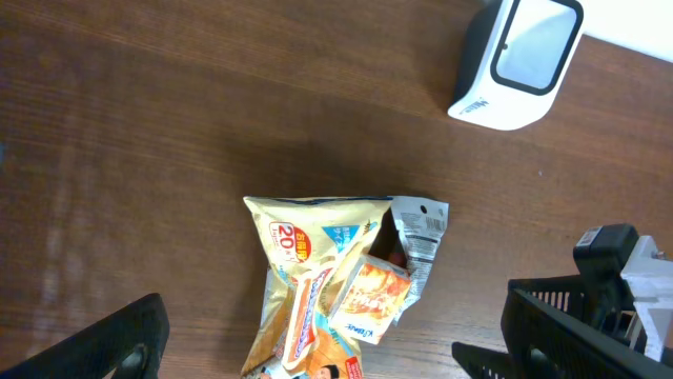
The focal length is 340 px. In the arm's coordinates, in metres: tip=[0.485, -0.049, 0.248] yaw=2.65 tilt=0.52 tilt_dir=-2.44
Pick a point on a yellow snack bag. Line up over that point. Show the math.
Yellow snack bag: at (317, 232)
Spot straight below the gripper: (288, 237)
Offset right in the image ≈ 0.024 m
Offset up in the image ≈ 0.004 m
Image right, in the arm's axes = (cos(yaw), sin(yaw)) = (cos(2.65), sin(2.65)) = (-0.882, 0.472)
Image up, in the arm's axes = (-sin(yaw), cos(yaw)) = (-0.472, -0.882)
Move = offset right · image right + offset up · image up = 0.024 · (-0.882, 0.472) + 0.004 · (-0.472, -0.882) = (-0.023, 0.008) m
Target = tip + move = (0.485, -0.049) + (-0.023, 0.008) = (0.462, -0.041) m
Length of the move = √((-0.023)² + 0.008²) = 0.024 m
Lined up before moving (within 0.02 m)? 0.024 ≥ 0.02, so no
